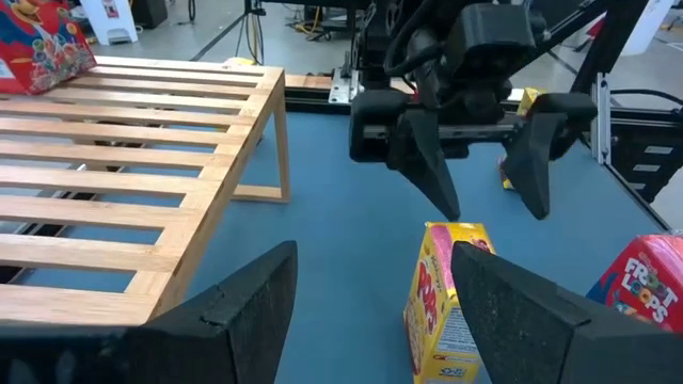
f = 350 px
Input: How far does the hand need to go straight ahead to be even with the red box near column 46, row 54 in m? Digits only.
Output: 0.203
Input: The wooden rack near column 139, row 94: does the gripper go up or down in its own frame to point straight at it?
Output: up
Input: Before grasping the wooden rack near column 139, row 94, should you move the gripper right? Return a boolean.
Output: false
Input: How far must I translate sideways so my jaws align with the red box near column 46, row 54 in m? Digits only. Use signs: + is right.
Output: -0.254
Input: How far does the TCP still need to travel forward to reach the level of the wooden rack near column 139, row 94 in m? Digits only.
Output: 0.203
